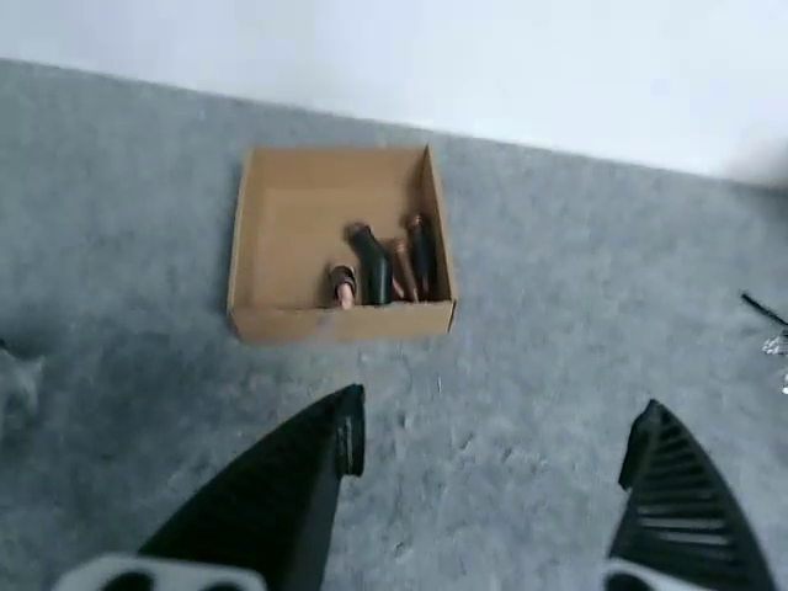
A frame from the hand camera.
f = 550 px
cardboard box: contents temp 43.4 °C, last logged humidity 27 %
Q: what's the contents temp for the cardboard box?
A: 43.4 °C
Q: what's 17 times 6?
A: 102
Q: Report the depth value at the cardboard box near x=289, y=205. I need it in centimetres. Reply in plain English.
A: The distance between the camera and the cardboard box near x=289, y=205 comes out to 46.4 centimeters.
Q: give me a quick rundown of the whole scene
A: An open cardboard box sits on a mottled grey surface with a few black and brown objects bunched toward its right side. Two dark gripper jaws come in from the bottom of the frame, and there's a plain white area along the top. Bits of other items are cut off at the left and right edges.
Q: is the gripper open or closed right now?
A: Open, jaws spread apart
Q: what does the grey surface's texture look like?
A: It's mottled and uneven, with small rough marks like worn concrete.
